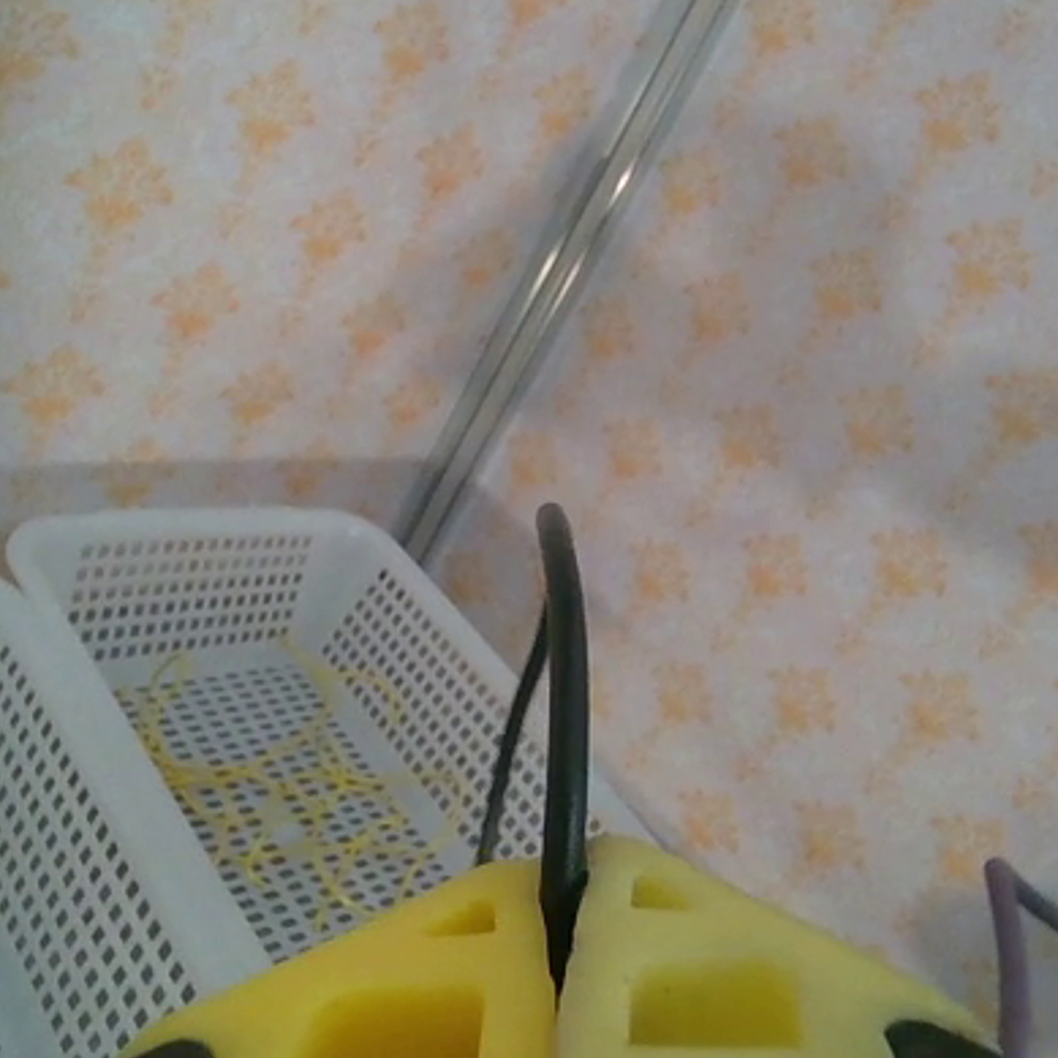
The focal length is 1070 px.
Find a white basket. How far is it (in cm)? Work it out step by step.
Pixel: (150, 586)
Edge pixels: (169, 747), (424, 574)
Span in the image = √((424 - 169)² + (747 - 574)²) = 308 px
Actual span ≈ 19.4 cm
Distance from the camera = focal length × actual span / span in the image = 1070 × 19.4 / 308 = 67.4 cm
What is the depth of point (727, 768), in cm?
77.8
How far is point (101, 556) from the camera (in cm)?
61.5
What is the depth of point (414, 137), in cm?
66.8
